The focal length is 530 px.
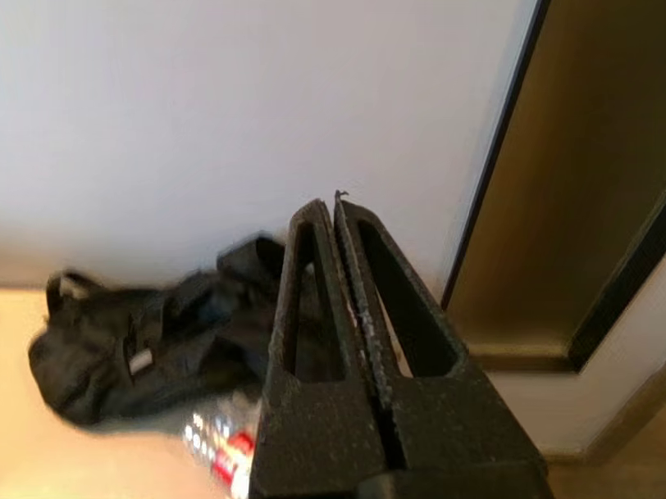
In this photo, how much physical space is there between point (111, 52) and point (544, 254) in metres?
0.65

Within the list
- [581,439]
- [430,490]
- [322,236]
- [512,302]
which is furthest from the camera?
[581,439]

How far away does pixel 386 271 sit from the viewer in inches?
4.49

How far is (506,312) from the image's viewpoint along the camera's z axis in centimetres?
91.8

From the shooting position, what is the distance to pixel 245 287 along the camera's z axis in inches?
26.47

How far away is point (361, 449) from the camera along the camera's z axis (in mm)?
73

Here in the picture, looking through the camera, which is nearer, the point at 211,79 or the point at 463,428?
the point at 463,428

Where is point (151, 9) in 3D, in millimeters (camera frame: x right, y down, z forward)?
(-186, -246, 516)

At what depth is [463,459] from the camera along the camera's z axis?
0.07 metres

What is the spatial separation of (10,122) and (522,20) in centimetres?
59.0

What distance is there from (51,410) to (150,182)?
342 mm

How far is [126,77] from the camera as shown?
1.861ft

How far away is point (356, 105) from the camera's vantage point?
609 millimetres

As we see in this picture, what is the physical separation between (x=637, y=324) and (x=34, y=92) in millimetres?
956

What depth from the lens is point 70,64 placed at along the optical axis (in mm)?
550

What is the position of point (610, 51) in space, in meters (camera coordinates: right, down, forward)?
(0.283, -0.205, 0.580)

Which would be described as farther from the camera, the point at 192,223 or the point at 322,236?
the point at 192,223
